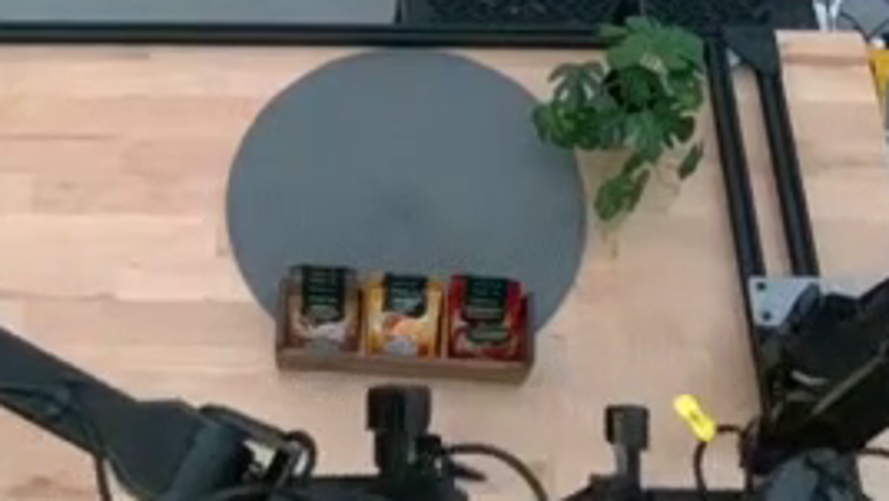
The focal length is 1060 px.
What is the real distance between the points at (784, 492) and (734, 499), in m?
0.08
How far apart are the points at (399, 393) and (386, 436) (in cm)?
3.8
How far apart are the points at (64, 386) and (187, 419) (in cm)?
7.8
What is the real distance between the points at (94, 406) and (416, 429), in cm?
22.0
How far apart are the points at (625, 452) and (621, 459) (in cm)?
0.6
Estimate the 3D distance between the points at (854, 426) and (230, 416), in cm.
44.7
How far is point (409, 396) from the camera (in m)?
0.73
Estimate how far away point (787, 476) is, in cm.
72.5
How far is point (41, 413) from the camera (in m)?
0.64
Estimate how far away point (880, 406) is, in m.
0.73
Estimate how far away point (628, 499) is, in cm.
78.4
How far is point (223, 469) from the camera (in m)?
0.65
